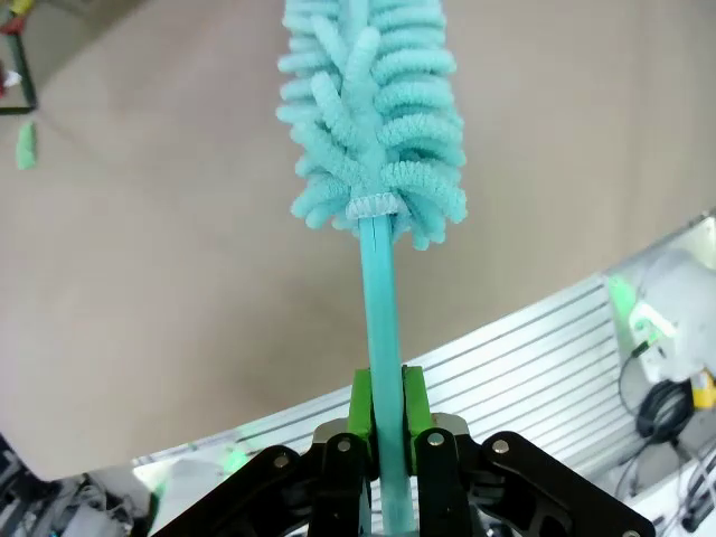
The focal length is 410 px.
At what distance from the camera does the teal chenille duster at (375, 112) appear, in inches?
4.2 in.
How far away does the point at (187, 195) sit from the point where this was shot, in inches?
12.7 in.
Judging by depth only, is the point at (614, 323) nearer to the viewer than the point at (586, 254)? True or false?
False.
Measure the point at (197, 399) to the teal chenille duster at (375, 112), straight line. (Unit: inches)
14.8 in.
